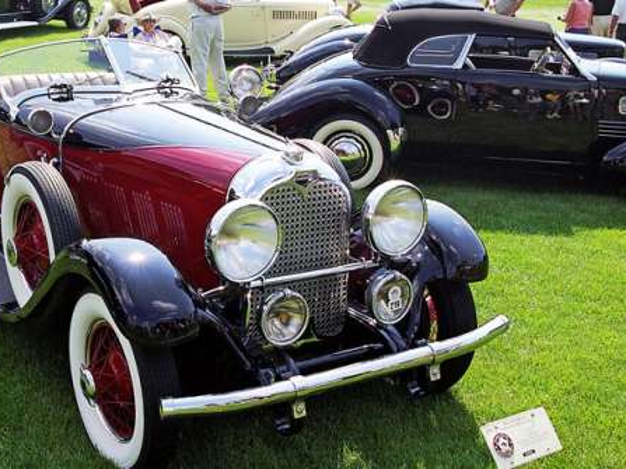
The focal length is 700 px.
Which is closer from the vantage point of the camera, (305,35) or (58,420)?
(58,420)

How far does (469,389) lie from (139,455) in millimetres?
1593

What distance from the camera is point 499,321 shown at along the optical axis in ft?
9.69

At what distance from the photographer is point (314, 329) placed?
2941mm

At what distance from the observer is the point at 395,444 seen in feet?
9.44

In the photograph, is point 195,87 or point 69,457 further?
point 195,87

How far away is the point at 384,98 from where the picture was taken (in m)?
6.22

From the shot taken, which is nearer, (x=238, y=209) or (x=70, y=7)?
(x=238, y=209)

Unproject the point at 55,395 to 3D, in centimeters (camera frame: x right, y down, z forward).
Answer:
(-114, 72, 304)

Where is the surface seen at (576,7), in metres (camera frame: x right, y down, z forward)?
(3.80, -3.28, 10.41)

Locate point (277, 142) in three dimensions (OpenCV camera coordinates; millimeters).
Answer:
(-164, -430, 3252)

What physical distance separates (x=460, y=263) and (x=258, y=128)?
1203 mm

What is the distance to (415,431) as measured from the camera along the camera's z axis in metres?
2.98

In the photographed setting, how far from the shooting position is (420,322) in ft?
10.8

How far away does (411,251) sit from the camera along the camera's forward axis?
3113 mm

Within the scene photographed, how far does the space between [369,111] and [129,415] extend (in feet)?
13.4

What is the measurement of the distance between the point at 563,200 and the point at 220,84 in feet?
16.1

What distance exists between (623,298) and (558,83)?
2560mm

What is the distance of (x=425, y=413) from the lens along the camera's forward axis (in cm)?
312

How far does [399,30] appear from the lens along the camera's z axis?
6.42 meters

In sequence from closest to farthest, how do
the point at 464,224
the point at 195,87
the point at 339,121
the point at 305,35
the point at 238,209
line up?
the point at 238,209 → the point at 464,224 → the point at 195,87 → the point at 339,121 → the point at 305,35

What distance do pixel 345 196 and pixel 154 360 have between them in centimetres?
103

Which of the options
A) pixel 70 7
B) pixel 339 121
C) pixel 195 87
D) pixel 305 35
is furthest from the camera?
pixel 70 7
